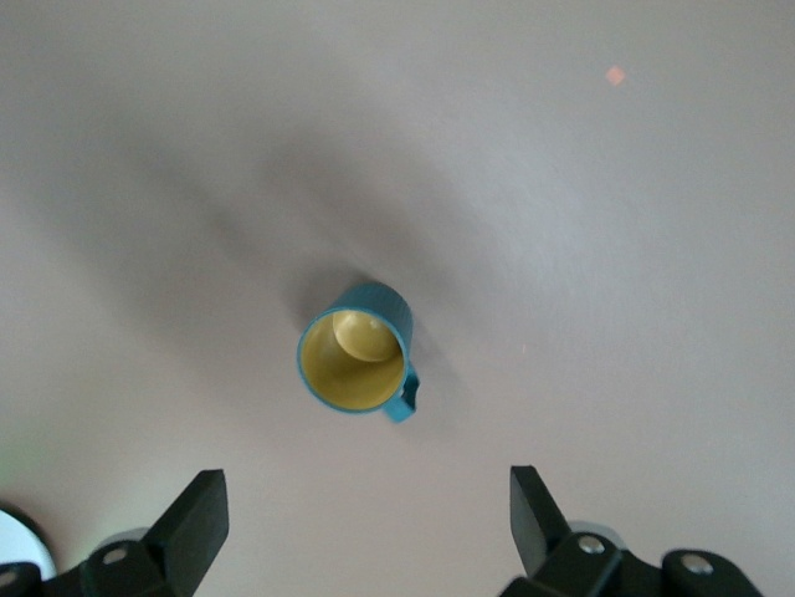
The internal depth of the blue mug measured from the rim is 85 mm.
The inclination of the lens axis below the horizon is 75°.
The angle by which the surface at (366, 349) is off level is 4°.
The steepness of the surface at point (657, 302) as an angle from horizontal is 0°.
